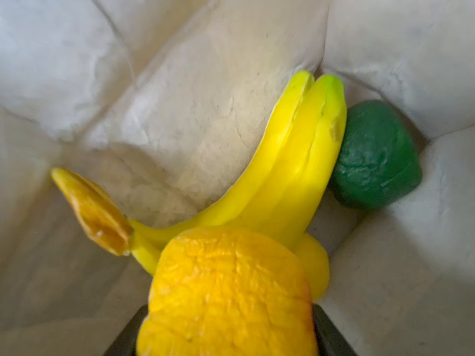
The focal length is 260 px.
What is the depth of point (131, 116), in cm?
12.9
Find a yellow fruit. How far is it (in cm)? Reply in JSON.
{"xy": [227, 350], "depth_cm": 6.3}
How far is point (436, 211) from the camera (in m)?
0.157
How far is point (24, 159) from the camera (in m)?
0.102
